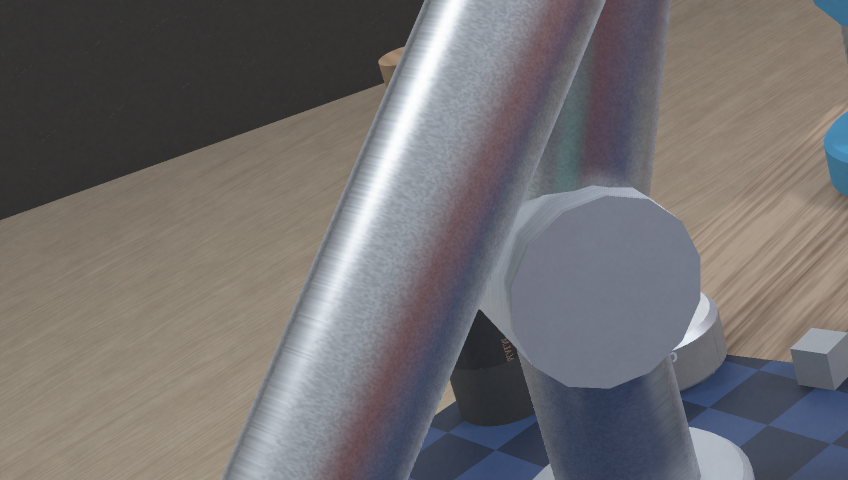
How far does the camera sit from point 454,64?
796 mm

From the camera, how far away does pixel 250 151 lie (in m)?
4.620

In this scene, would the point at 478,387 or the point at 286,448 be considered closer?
the point at 286,448

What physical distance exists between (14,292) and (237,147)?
28.82 inches

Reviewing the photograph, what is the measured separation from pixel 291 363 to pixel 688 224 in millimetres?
2831

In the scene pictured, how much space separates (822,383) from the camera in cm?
107.4

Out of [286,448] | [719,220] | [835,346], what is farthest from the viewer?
[719,220]

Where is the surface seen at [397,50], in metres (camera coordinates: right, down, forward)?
(-0.015, -0.109, 1.087)

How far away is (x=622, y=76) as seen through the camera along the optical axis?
2.817 feet

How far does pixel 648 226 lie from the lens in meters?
0.870

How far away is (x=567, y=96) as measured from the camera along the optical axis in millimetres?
861

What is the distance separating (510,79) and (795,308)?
43.5cm

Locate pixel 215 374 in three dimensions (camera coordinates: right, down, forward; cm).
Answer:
(-39.0, 25.2, 354.7)

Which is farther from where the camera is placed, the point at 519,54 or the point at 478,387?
the point at 478,387

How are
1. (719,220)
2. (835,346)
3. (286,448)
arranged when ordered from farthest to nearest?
1. (719,220)
2. (835,346)
3. (286,448)

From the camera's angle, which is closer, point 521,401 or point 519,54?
point 519,54

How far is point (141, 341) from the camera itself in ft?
12.392

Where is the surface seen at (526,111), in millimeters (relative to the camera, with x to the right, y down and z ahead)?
(43, -54, 800)

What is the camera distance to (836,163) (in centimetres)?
127.7

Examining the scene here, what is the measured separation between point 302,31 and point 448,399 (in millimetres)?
1731

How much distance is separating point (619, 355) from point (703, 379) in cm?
24.0

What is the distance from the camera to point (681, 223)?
874 millimetres

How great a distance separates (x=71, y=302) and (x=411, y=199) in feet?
11.045
